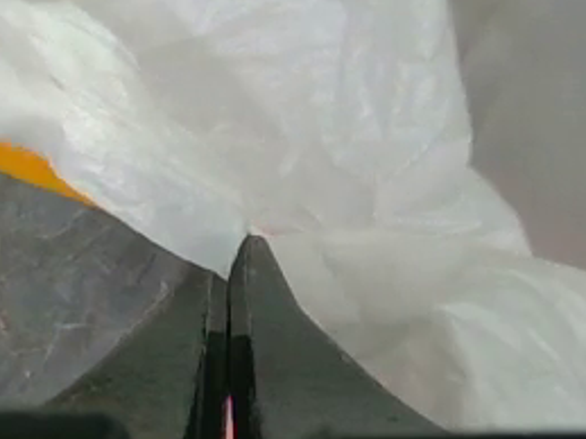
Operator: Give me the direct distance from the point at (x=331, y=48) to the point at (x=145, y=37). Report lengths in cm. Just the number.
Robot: 3.7
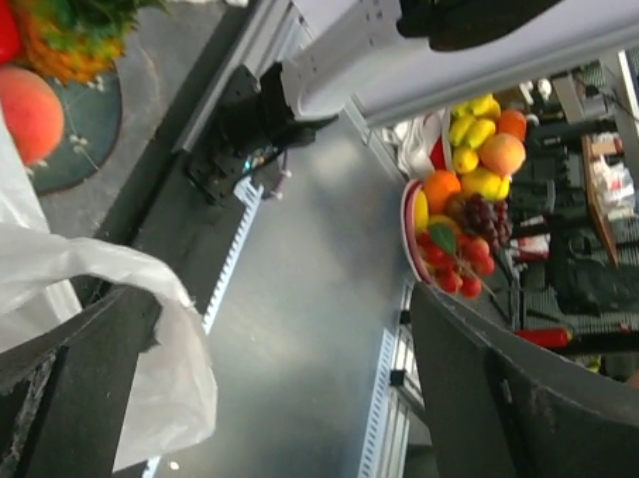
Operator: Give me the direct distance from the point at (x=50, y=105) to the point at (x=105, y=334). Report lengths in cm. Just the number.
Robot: 33.8
